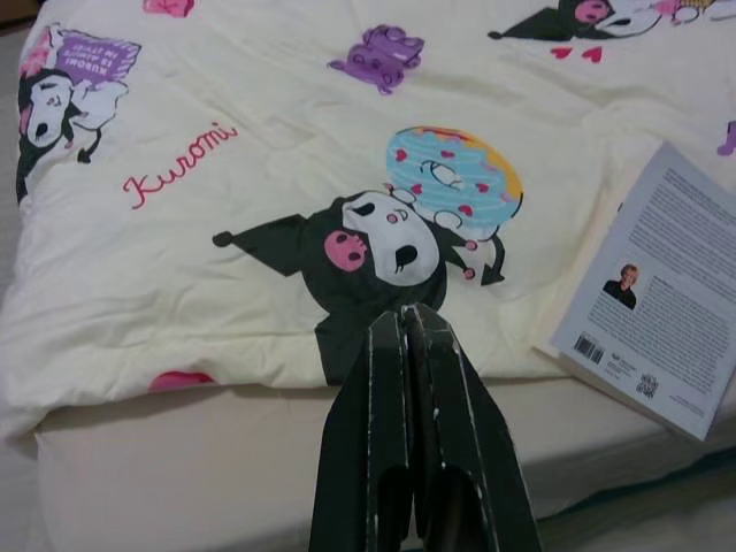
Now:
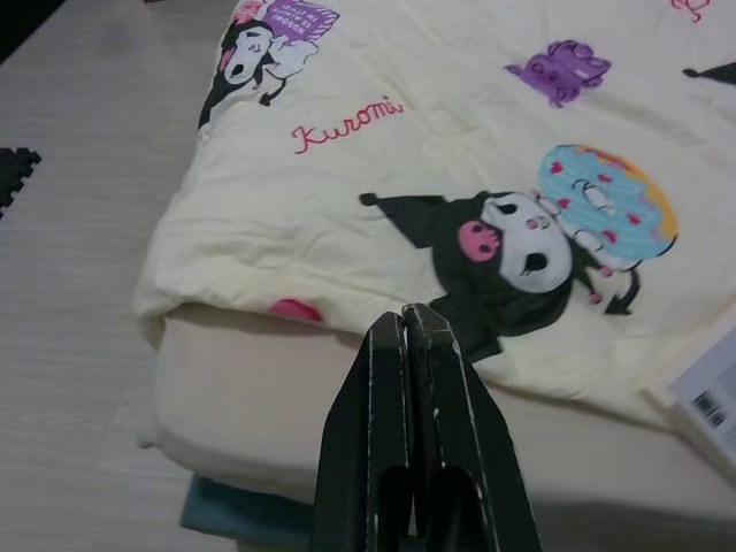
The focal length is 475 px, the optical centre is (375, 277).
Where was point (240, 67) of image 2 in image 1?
[44, 126]
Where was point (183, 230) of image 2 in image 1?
[24, 331]
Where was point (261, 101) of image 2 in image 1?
[79, 159]
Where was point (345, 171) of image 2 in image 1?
[192, 215]
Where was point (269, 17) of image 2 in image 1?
[62, 63]
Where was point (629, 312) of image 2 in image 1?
[502, 277]
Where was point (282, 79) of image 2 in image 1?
[95, 130]
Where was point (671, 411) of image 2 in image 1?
[560, 359]
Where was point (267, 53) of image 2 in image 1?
[70, 104]
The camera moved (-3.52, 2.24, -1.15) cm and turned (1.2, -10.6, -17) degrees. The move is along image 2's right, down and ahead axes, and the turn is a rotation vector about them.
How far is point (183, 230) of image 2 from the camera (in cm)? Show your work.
Match in image 1: (24, 331)
Lens distortion: small
Corrected for the turn = (24, 331) rotated by (-1.2, 10.6, 17) degrees = (142, 253)
Disparity in x = 142 - 183 = -41 px
Pixels from centre = 142 - 375 = -233 px
Depth = (focal length · move right - pixels from centre · move ahead) / disparity = (475 · (-3.52) - (-233) · (-1.15)) / (-41) = (-1672 - 267.95) / (-41) = -1939.95 / (-41) = 47.3 cm
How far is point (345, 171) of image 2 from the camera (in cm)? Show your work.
Match in image 1: (192, 215)
Lens distortion: small
Corrected for the turn = (192, 215) rotated by (-1.2, 10.6, 17) degrees = (309, 192)
Disparity in x = 309 - 345 = -36 px
Pixels from centre = 309 - 375 = -66 px
Depth = (focal length · move right - pixels from centre · move ahead) / disparity = (475 · (-3.52) - (-66) · (-1.15)) / (-36) = (-1672 - 75.9) / (-36) = -1747.9 / (-36) = 48.6 cm
